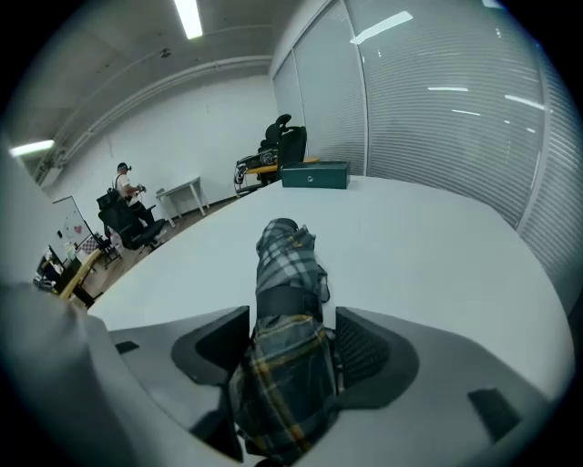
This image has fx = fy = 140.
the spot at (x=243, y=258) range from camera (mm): 212
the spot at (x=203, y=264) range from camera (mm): 210
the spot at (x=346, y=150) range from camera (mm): 1094
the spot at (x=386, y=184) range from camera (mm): 427
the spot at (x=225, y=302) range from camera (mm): 149
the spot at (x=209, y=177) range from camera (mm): 2431
